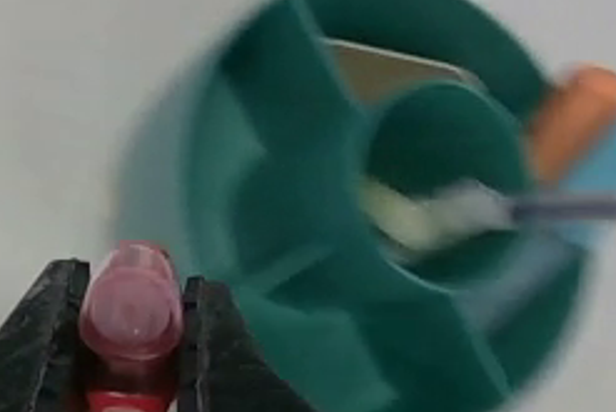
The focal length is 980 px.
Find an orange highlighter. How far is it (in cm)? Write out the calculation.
Pixel: (592, 98)
Opposite edges: (550, 95), (595, 142)
Apparent size = sqrt((595 - 550)^2 + (142 - 95)^2) = 65 px
True size: about 2.0 cm
Depth = focal length * true size / apparent size = 980 * 2.0 / 65 = 30.2 cm
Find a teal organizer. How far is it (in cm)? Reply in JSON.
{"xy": [248, 161], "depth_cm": 34.9}
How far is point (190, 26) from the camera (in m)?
0.393
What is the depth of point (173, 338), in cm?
12.0
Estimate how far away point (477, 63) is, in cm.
34.0
